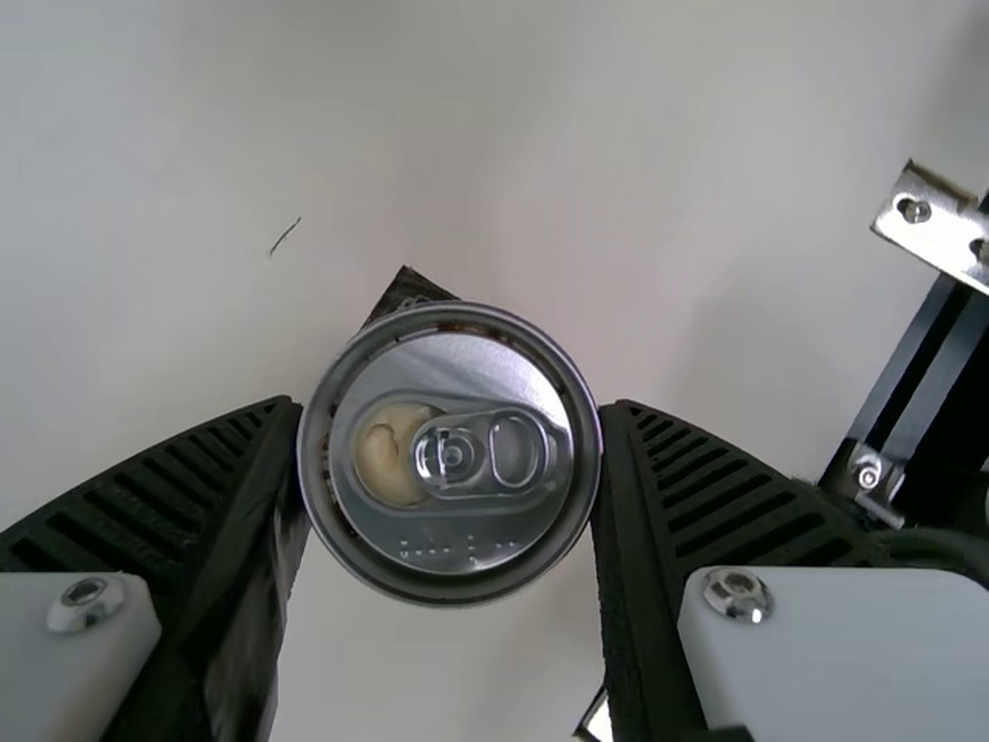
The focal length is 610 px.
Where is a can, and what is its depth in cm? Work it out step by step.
Pixel: (448, 452)
Edges: (448, 302), (448, 605)
Apparent size = 605 − 302 = 303 px
True size ≈ 5.6 cm
Distance from the camera = focal length × true size / apparent size = 610 × 5.6 / 303 = 11.3 cm
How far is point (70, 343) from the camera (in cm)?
28.7
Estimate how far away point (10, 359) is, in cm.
28.7
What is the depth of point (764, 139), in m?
0.286
